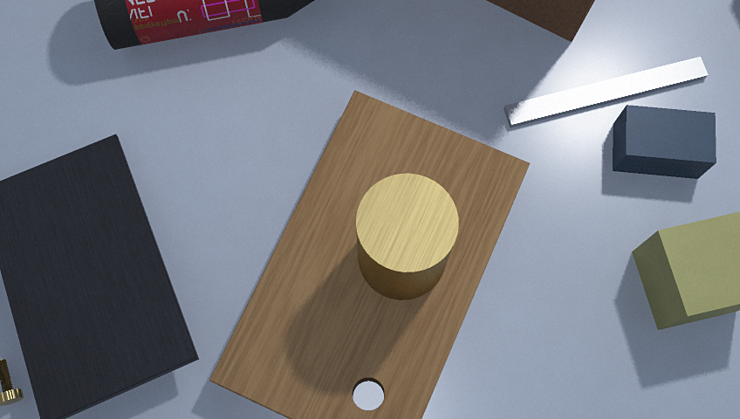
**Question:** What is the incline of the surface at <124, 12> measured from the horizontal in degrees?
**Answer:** 46

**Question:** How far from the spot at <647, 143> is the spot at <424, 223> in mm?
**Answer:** 141

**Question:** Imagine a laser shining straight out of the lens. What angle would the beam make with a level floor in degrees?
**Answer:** 73

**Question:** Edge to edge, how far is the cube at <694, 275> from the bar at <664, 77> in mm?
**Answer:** 81

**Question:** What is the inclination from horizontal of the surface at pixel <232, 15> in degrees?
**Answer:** 78

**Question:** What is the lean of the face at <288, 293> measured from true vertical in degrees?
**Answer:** 90

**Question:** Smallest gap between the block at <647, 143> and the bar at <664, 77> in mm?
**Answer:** 12

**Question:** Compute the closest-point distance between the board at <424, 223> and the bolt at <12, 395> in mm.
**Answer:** 91

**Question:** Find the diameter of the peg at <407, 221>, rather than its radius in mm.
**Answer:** 43

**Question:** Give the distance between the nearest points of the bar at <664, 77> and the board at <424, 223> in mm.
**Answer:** 22

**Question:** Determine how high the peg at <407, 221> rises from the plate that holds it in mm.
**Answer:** 61

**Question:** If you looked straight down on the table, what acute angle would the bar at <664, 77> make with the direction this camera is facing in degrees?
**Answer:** 75

